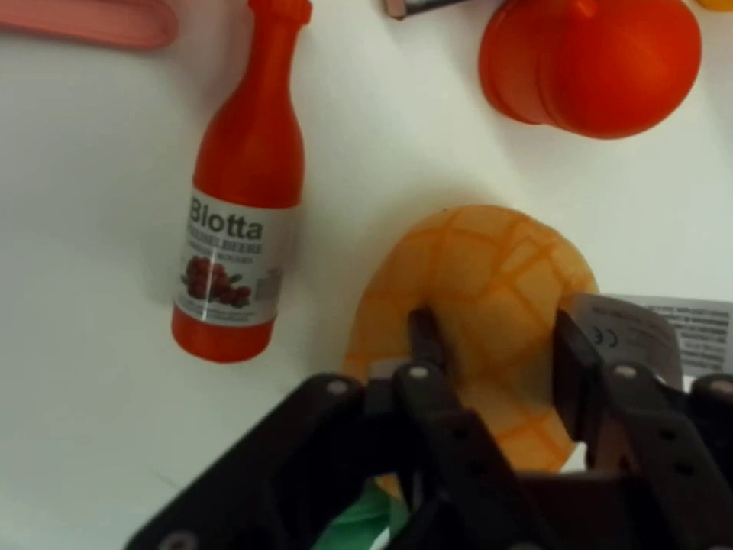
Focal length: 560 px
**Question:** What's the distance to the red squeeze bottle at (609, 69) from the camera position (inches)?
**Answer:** approx. 5.5 in

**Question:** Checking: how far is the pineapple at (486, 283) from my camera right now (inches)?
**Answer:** approx. 6.1 in

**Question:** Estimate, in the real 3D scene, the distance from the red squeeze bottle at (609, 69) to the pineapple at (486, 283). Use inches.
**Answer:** approx. 2.5 in

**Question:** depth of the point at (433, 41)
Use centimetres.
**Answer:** approx. 18.1 cm

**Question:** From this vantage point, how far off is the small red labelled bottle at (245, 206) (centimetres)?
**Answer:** approx. 15.7 cm

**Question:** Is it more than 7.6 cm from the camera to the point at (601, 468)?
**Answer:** yes

